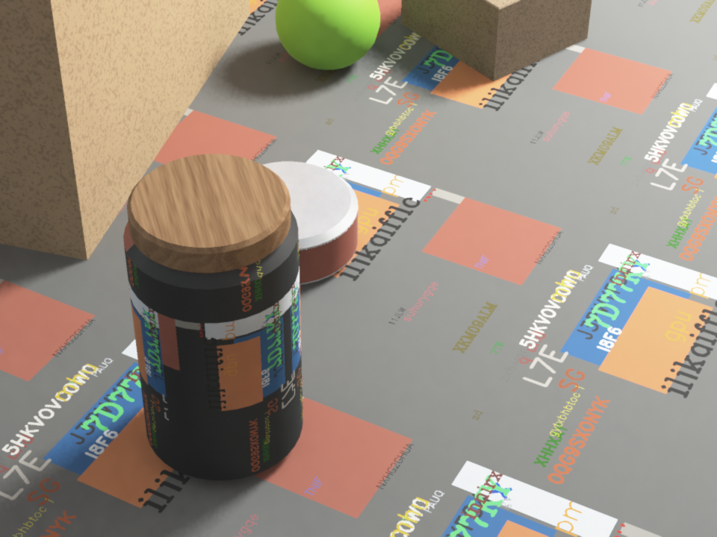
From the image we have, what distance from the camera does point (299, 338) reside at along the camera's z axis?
752 millimetres

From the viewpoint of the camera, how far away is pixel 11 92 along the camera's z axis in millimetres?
841

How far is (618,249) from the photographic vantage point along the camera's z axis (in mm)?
919

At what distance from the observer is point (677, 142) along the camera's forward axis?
3.298 ft

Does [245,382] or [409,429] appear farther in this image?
[409,429]

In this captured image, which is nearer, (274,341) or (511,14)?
(274,341)

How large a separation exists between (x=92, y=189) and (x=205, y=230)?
23.1cm

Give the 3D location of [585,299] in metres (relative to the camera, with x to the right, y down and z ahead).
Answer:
(0.133, 0.018, 0.883)

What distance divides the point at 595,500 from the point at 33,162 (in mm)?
370

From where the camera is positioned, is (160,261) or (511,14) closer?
(160,261)

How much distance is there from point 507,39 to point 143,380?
42.0 cm

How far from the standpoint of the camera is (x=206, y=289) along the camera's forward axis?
68.3 cm

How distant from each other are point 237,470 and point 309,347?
4.33 inches

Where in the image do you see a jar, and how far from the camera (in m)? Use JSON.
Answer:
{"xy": [216, 314], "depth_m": 0.693}

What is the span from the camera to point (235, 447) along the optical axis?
2.465 feet

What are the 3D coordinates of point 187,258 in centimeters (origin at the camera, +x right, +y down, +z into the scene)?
(-7.6, -0.5, 67.7)

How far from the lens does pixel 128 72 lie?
3.011 feet

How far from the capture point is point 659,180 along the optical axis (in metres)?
0.973
